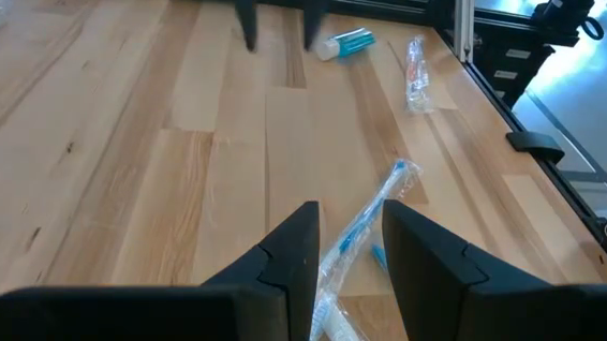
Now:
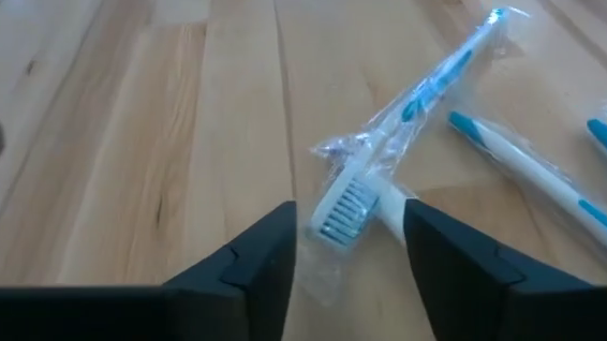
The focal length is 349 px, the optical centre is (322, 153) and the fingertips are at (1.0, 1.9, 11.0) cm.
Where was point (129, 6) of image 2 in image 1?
[150, 107]
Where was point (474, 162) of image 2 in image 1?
[382, 281]
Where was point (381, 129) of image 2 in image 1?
[328, 258]
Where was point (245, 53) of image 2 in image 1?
[240, 167]
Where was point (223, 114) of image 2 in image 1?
[221, 218]
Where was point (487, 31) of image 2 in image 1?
[393, 180]
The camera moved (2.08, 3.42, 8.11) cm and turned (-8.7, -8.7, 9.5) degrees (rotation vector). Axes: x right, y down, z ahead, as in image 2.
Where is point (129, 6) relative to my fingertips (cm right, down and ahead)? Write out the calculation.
Same point in image 1: (150, 107)
Lens distortion: small
With the camera's turn undone = (150, 107) rotated by (8.7, 8.7, -9.5) degrees = (199, 80)
Shift in y = 80 - 6 = 74 px
Pixels from centre = 80 - 153 = -73 px
Depth = (focal length · move down - pixels from centre · move ahead) / shift = (349 · 3.42 - (-73) · 8.11) / 74 = (1193.58 - (-592.03)) / 74 = 1785.61 / 74 = 24.1 cm
Right of the camera ≈ -13.6 cm
Down from the camera ≈ -10.3 cm
From the fingertips = (right, down, depth) - fingertips = (-13.6, -10.3, 24.1) - (1.0, 1.9, 11.0) = (-14.6, -12.2, 13.1) cm
Would closing now pinch that exact spot? no
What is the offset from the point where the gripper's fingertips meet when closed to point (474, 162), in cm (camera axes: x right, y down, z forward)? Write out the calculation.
Same point in image 1: (382, 281)
Lens distortion: small
With the camera's turn undone = (382, 281) rotated by (8.7, 8.7, -9.5) degrees = (451, 212)
Shift in y = 212 - 162 = 50 px
Pixels from centre = 212 - 153 = 59 px
Depth = (focal length · move down - pixels from centre · move ahead) / shift = (349 · 3.42 - 59 · 8.11) / 50 = (1193.58 - 478.49) / 50 = 715.09 / 50 = 14.3 cm
Right of the camera = (x - centre x) · depth / focal length = (474 - 322) · 14.3 / 349 = 6.2 cm
Down from the camera = (y - centre y) · depth / focal length = (162 - 153) · 14.3 / 349 = 0.4 cm
From the fingertips = (right, down, depth) - fingertips = (6.2, 0.4, 14.3) - (1.0, 1.9, 11.0) = (5.2, -1.5, 3.3) cm
Would closing now pinch that exact spot? no
